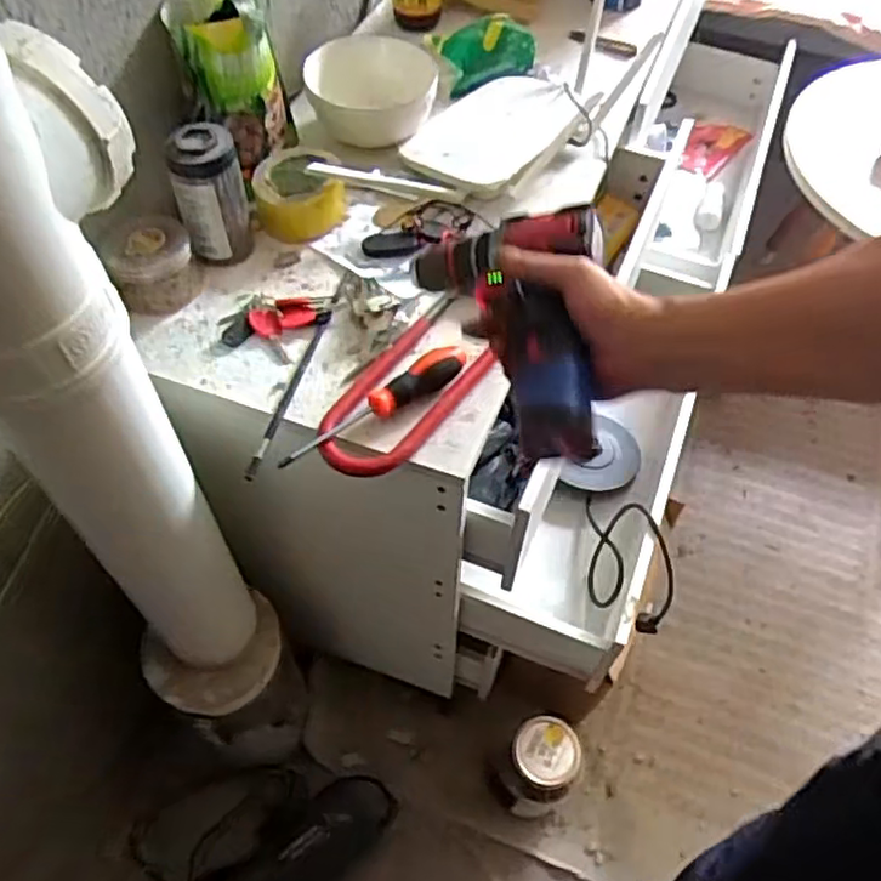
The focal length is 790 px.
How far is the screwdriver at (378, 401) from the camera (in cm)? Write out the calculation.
Edge pixels: (281, 468), (453, 345)
Physical size parallel to the image plane ≈ 18.8 cm
Size in the image = √((453 - 281)² + (468 - 345)²) = 211 px
Distance = focal length · physical size / size in the image = 790 · 18.8 / 211 = 70.4 cm
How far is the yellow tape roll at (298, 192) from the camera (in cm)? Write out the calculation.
Edge pixels: (297, 146), (297, 244)
Physical size parallel to the image plane ≈ 10.7 cm
Size in the image = 244 - 146 = 98 px
Distance = focal length · physical size / size in the image = 790 · 10.7 / 98 = 86.3 cm
